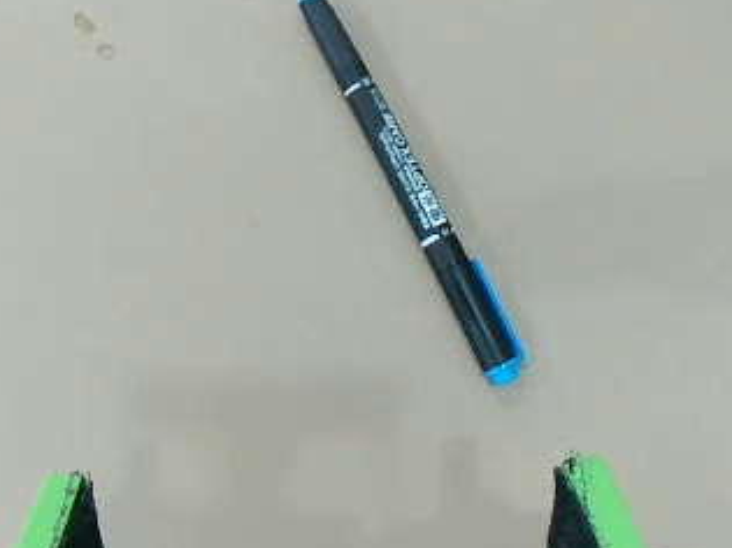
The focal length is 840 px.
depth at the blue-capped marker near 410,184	243 mm
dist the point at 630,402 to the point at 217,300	128 mm
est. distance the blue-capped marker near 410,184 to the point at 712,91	102 mm
